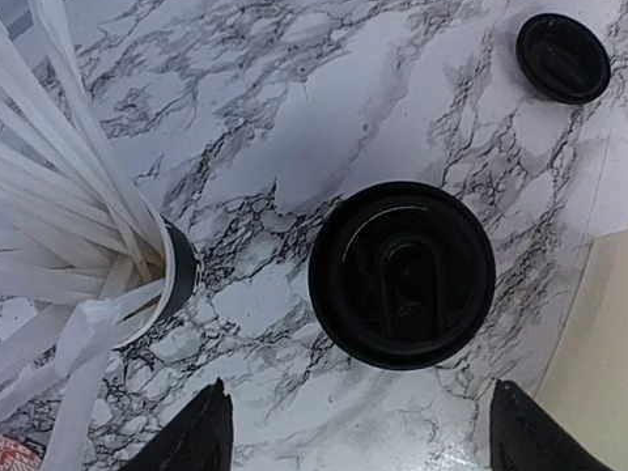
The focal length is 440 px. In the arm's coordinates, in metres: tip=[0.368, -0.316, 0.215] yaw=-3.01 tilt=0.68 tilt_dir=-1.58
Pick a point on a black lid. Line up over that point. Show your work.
Black lid: at (402, 261)
Spot straight below the gripper: (338, 350)
Error right in the picture ≈ 0.028 m
Error up in the picture ≈ 0.040 m
Picture right, in the arm's axes = (cos(yaw), sin(yaw)) = (cos(-3.01), sin(-3.01)) = (-0.991, -0.131)
Picture up, in the arm's axes = (-sin(yaw), cos(yaw)) = (0.131, -0.991)
Move = error right × picture right + error up × picture up = 0.028 × (-0.991, -0.131) + 0.040 × (0.131, -0.991) = (-0.023, -0.043) m
New position = tip + move = (0.368, -0.316) + (-0.023, -0.043) = (0.345, -0.359) m
Length of the move = √((-0.023)² + (-0.043)²) = 0.049 m
Lined up to begin with (within 0.02 m)? 0.049 ≥ 0.02, so no
